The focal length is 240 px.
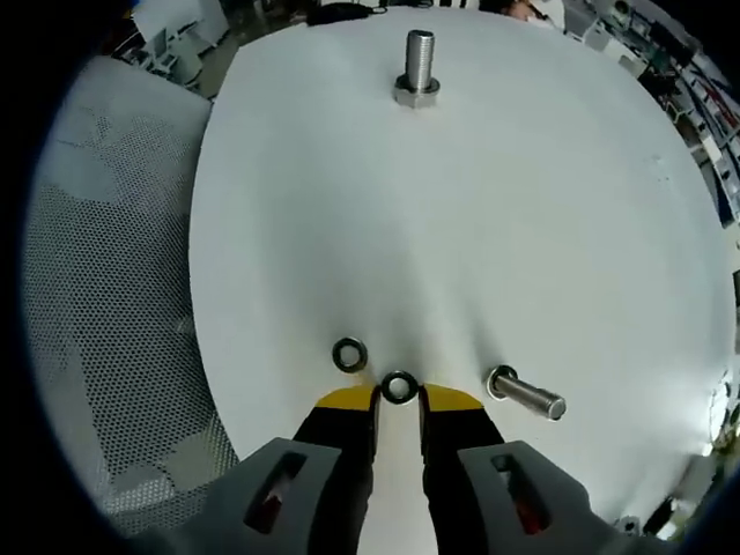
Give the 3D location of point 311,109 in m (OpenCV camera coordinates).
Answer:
(-0.065, -0.143, 0.163)

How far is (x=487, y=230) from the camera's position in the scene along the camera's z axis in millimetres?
137

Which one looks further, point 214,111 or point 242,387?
point 214,111

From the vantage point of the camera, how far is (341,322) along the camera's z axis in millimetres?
128

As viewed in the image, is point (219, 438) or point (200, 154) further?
point (200, 154)

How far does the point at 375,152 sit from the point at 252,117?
137mm

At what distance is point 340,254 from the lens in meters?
0.14

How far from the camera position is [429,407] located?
0.270 ft

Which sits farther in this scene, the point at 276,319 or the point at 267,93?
the point at 267,93

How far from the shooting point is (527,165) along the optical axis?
147 mm

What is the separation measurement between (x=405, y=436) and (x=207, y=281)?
160 millimetres

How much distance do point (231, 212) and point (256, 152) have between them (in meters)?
0.06

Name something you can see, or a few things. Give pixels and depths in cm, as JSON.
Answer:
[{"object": "white table", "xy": [520, 208], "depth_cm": 13.9}]

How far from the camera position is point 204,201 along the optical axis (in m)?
0.15

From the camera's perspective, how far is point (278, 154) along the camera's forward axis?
6.03 inches

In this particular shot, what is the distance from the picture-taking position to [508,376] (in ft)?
0.35

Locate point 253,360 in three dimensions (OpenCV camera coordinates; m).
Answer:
(-0.081, 0.049, 0.125)

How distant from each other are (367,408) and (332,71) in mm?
281
